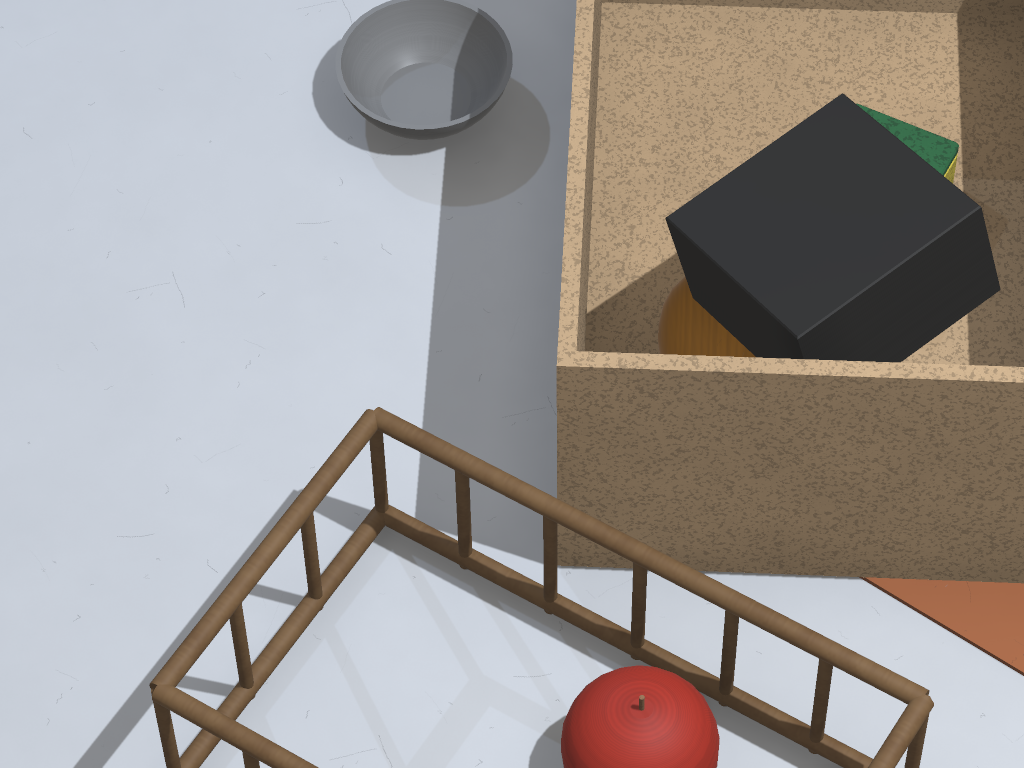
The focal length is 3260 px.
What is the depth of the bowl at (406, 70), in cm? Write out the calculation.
Actual size ≈ 9.5 cm
Endpoints: (336, 70), (511, 70)
Size in the image = 511 − 336 = 175 px
Distance = focal length × actual size ÷ size in the image = 3260 × 9.5 ÷ 175 = 177.0 cm
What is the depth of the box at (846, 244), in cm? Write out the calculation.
Actual size ≈ 13.1 cm
Endpoints: (726, 329), (943, 177)
Size in the image = √((943 − 726)² + (329 − 177)²) = 265 px
Distance = focal length × actual size ÷ size in the image = 3260 × 13.1 ÷ 265 = 161.2 cm
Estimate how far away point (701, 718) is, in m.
1.502
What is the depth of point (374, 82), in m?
1.793
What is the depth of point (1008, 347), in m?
1.686
